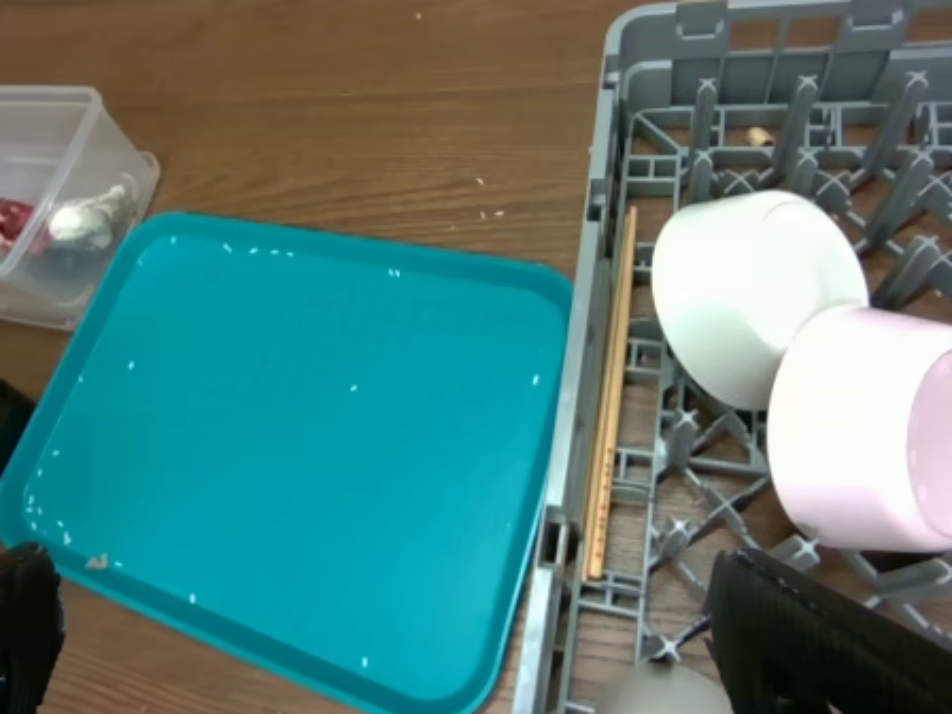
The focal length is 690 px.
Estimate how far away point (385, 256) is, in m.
0.531
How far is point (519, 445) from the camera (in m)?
0.444
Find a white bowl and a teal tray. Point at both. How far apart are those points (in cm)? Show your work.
White bowl: at (757, 268), depth ≈ 32.4 cm
Teal tray: at (275, 474), depth ≈ 48.9 cm
Difference in the image plane ≈ 28.6 cm
Depth difference = 48.9 - 32.4 = 16.5 cm
Straight-line distance = √(difference in the image plane² + depth difference²) = √(28.6² + 16.5²) = 33.0 cm
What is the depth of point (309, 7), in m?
0.704
